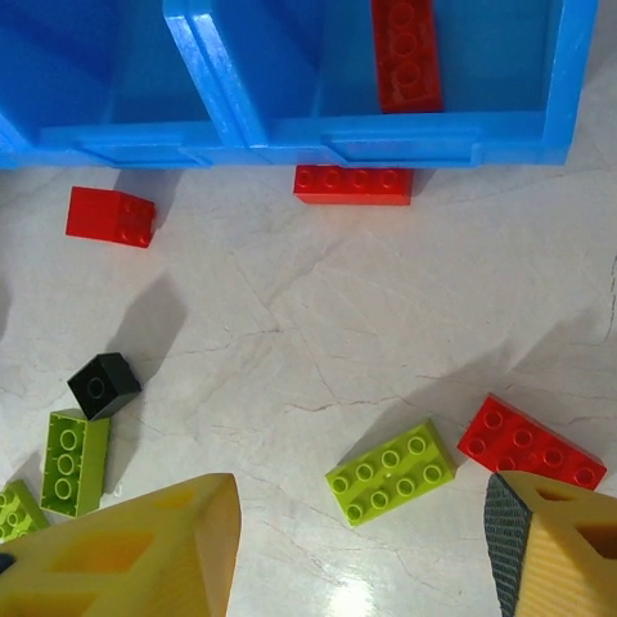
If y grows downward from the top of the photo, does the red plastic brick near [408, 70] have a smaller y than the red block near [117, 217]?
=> yes
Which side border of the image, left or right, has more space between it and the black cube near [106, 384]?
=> right
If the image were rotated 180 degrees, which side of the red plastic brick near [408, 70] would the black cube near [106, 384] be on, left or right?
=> right
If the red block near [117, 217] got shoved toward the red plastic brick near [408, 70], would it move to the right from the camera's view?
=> yes
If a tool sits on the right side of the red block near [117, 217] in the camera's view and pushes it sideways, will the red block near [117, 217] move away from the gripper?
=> yes
